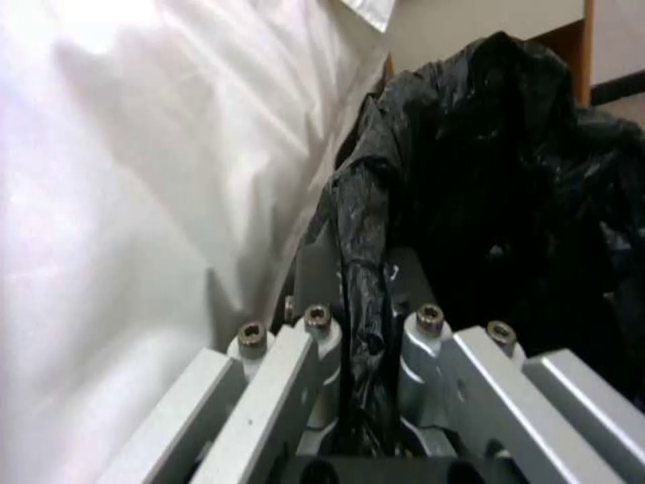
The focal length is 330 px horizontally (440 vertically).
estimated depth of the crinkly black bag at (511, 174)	180 mm.
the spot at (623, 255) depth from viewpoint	170 mm.
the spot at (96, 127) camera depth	121 mm.
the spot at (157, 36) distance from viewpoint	168 mm.
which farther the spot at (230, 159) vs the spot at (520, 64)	The spot at (230, 159).
